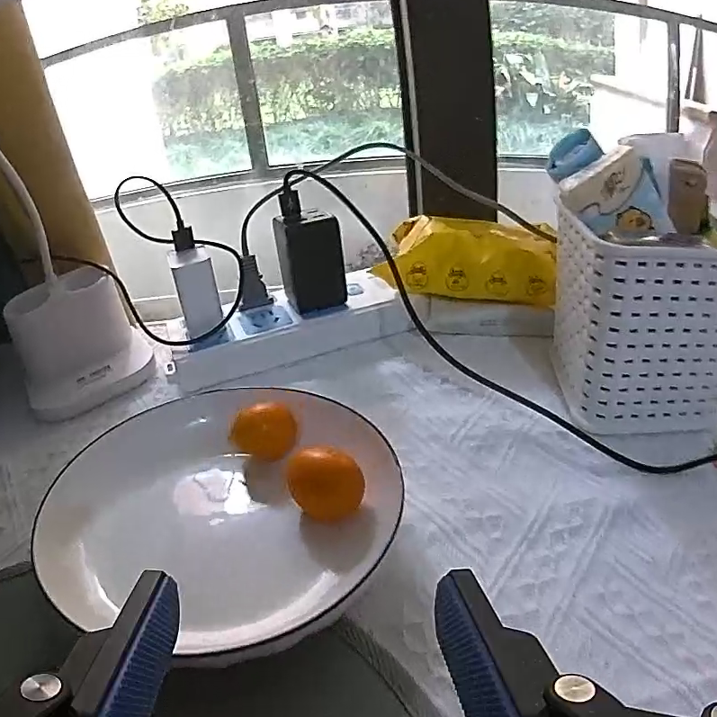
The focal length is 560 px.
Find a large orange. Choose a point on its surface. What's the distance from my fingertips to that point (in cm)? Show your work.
Where the fingertips would meet: at (309, 587), depth ≈ 12.9 cm
Large orange: at (326, 481), depth ≈ 25.3 cm
Forward = object depth - fingertip depth = 25.3 - 12.9 = 12.4 cm
Right of the fingertips ≈ 0.8 cm
Down from the fingertips ≈ -1.5 cm
Distance = sqrt(forward^2 + right^2 + down^2) = sqrt(12.4^2 + 0.8^2 + (-1.5)^2) = 12.5 cm
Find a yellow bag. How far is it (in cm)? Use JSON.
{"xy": [446, 258], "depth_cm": 36.3}
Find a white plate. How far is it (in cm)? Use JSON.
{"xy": [161, 493], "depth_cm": 29.2}
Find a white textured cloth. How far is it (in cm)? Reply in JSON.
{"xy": [685, 591], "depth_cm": 19.8}
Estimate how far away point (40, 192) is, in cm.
36.0
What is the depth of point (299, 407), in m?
0.302
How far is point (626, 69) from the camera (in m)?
1.471
